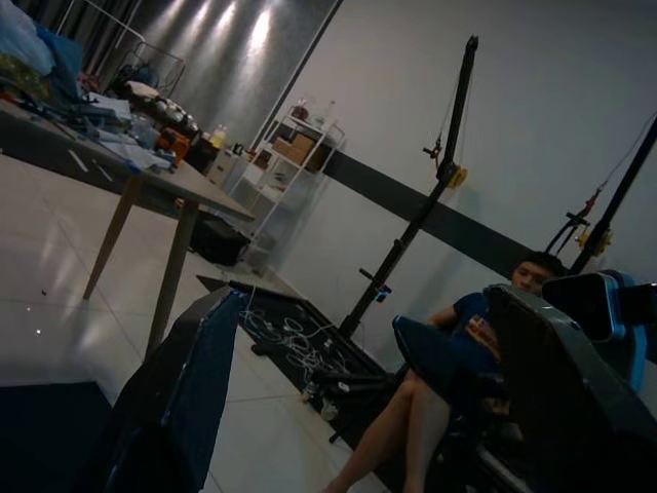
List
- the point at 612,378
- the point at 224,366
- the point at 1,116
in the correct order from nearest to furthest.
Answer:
1. the point at 612,378
2. the point at 224,366
3. the point at 1,116

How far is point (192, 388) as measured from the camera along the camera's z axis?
73 millimetres

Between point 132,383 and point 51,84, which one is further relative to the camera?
point 51,84

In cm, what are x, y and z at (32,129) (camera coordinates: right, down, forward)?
(-58.7, -22.2, 81.3)

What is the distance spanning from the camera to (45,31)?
95.3 centimetres

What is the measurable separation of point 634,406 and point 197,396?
7.4 cm

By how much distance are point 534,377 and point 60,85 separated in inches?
47.85

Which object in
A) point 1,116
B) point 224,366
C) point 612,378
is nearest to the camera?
point 612,378

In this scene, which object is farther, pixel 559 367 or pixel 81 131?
pixel 81 131

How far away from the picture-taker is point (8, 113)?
2.552ft

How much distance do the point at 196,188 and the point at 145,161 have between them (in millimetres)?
168

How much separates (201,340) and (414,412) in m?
1.362

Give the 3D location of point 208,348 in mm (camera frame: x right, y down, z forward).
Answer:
(-25, 21, 83)

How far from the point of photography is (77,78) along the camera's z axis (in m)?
1.006

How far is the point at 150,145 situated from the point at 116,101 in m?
0.145

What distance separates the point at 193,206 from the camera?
1.220 metres

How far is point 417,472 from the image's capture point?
1.234 meters

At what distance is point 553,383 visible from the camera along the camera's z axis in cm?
7.9

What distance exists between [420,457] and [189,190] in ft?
3.340

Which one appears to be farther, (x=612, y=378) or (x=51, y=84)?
(x=51, y=84)

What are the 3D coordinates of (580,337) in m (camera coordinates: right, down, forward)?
(0.046, 0.018, 0.078)

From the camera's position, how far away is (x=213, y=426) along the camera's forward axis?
8.5 centimetres

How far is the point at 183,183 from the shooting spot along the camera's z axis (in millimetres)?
1092
